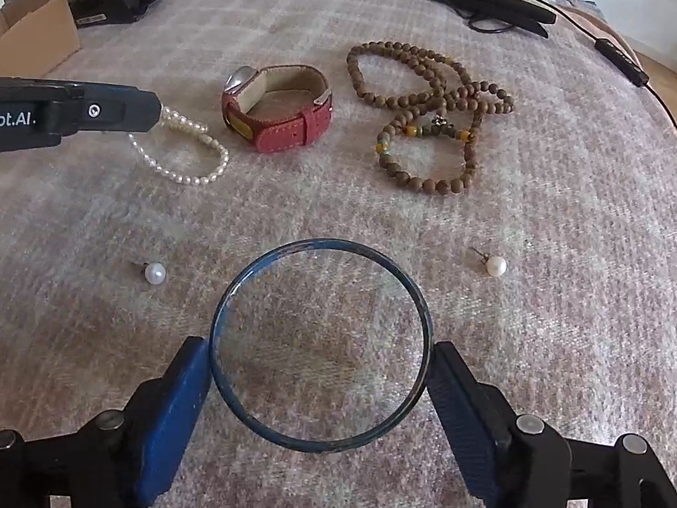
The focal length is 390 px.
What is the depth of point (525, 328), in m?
0.136
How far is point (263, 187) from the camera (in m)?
0.180
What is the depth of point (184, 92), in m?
0.232
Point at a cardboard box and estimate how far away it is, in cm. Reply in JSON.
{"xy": [27, 37], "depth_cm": 23.3}
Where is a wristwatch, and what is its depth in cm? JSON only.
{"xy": [246, 87], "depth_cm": 20.1}
